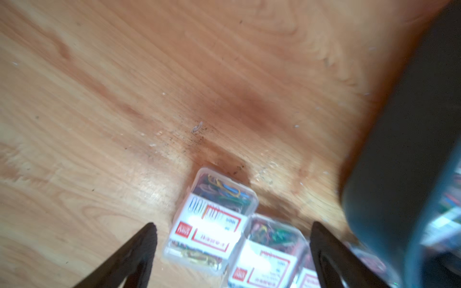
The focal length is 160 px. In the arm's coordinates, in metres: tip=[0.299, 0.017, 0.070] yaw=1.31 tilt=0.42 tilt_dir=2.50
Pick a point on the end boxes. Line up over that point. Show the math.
End boxes: at (212, 219)
Where the gripper would land: (227, 209)
Gap right in the image ≈ -0.011 m
Gap up in the image ≈ -0.006 m
Image right, in the arm's axes = (cos(yaw), sin(yaw)) = (cos(1.31), sin(1.31)) = (0.258, 0.966)
Image up, in the arm's axes = (-sin(yaw), cos(yaw)) = (-0.966, 0.258)
Move = gap right * image right + gap up * image up = -0.011 * (0.258, 0.966) + (-0.006) * (-0.966, 0.258) = (0.003, -0.012) m
New position = tip + move = (0.299, 0.017) + (0.003, -0.012) = (0.302, 0.005) m
Distance to move = sqrt(0.003^2 + (-0.012)^2) = 0.012 m
Lined up already (within 0.02 m)? 0.012 < 0.02, so yes
